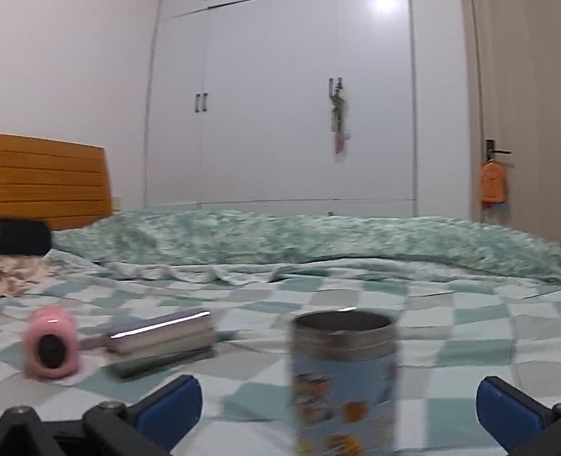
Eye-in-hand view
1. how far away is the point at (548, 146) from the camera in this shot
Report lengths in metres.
About 1.936 m
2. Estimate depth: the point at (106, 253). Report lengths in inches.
About 55.3 in
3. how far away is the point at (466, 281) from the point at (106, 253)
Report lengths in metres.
About 1.156 m
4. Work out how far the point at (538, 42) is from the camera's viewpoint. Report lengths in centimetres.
About 191.3 cm
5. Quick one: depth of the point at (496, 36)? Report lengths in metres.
About 1.996 m
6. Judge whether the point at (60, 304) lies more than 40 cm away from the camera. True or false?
True
